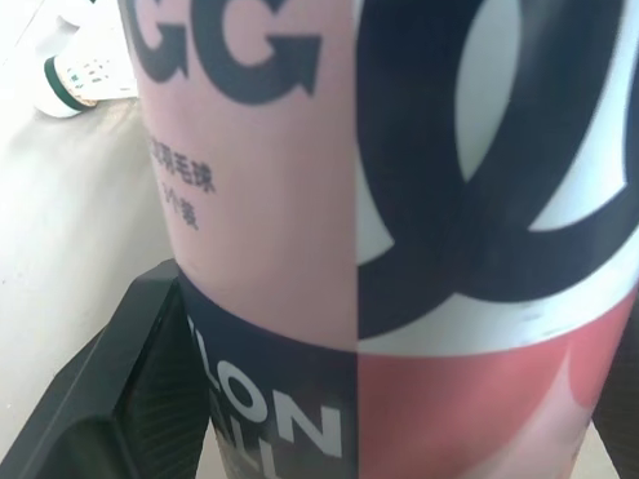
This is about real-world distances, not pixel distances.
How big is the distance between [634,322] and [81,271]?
18.3 centimetres

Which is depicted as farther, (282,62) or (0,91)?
(0,91)

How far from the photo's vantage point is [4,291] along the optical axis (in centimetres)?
19.6

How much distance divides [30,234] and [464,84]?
0.21 m

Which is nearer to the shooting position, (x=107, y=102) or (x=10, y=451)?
(x=10, y=451)

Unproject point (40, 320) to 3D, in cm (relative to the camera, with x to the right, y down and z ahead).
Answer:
(-9.9, 2.9, 18.6)

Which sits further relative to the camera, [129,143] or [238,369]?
[129,143]

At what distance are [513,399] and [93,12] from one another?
0.28 metres

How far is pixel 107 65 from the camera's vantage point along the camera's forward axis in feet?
0.80

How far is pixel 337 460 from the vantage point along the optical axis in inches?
2.25

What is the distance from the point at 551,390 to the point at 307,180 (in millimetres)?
35

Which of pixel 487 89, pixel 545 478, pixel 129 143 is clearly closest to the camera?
pixel 487 89

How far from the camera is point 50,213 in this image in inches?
8.38

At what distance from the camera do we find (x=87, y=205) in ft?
0.69

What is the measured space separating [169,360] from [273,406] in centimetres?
1.6

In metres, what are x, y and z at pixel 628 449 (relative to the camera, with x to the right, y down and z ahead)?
(0.043, 0.029, 0.067)

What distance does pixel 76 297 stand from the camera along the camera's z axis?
18.8 centimetres

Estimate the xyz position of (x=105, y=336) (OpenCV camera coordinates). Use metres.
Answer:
(-0.026, 0.012, 0.064)

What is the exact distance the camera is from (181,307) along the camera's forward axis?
68mm

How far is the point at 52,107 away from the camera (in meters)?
0.24

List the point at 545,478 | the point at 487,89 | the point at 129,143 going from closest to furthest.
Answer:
the point at 487,89 < the point at 545,478 < the point at 129,143

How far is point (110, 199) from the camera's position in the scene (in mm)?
211

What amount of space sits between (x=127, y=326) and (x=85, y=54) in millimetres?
220
